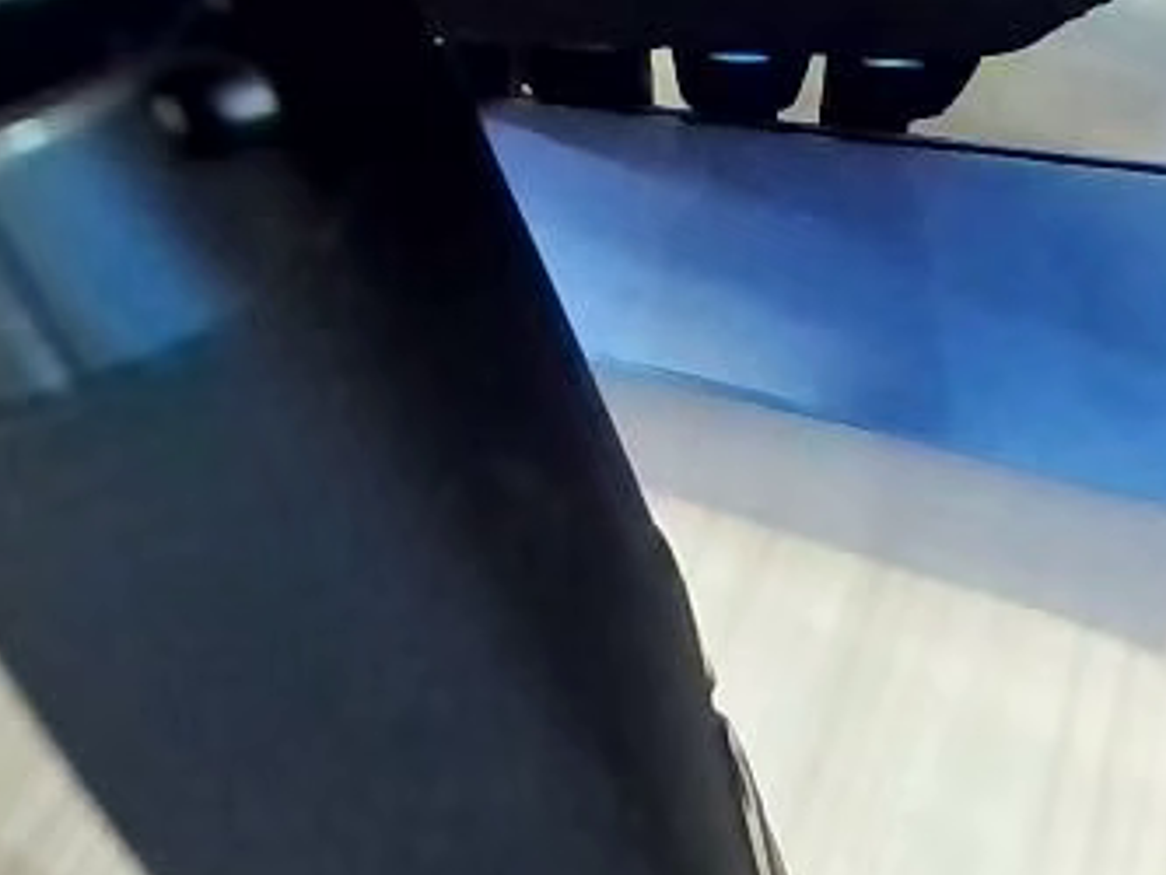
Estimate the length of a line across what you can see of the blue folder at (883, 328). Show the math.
Real size ≈ 3.2 cm
Edge pixels: (872, 432), (905, 140)
Apparent size = √((905 - 872)² + (432 - 140)²) = 294 px
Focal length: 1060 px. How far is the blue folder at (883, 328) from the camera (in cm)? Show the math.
Depth = focal length × real size / apparent size = 1060 × 3.2 / 294 = 11.5 cm
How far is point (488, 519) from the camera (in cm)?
6.2
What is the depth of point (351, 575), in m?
0.057
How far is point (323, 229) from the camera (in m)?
0.053
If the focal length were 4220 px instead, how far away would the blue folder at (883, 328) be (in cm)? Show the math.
Depth = focal length × real size / apparent size = 4220 × 3.2 / 294 = 45.9 cm
